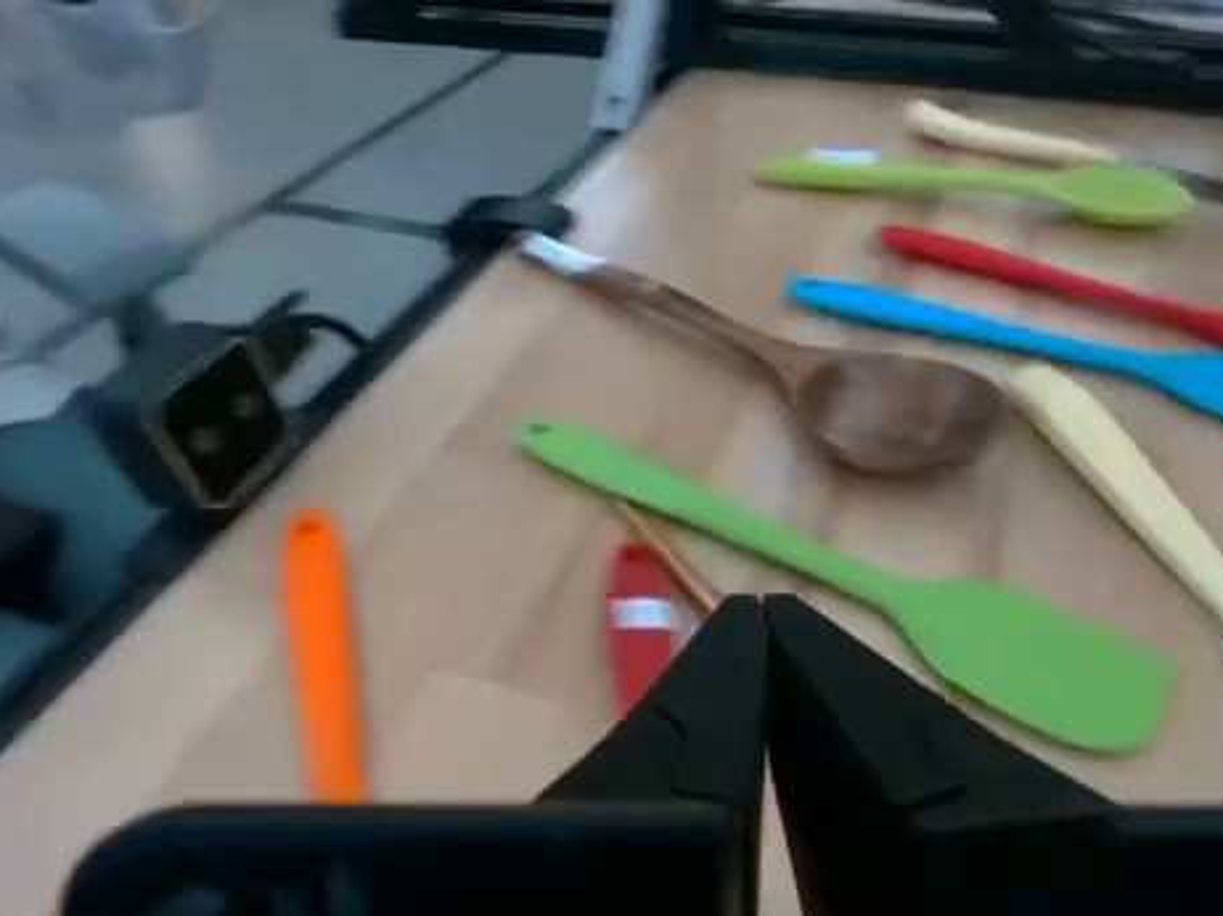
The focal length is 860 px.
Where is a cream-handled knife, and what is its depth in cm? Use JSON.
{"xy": [1068, 411], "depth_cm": 28.3}
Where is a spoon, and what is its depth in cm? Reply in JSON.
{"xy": [1126, 197], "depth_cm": 38.9}
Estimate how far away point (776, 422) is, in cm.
30.4
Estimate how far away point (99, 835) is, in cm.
20.6
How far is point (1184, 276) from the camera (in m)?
0.360
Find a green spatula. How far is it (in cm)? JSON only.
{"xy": [1044, 663], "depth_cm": 22.7}
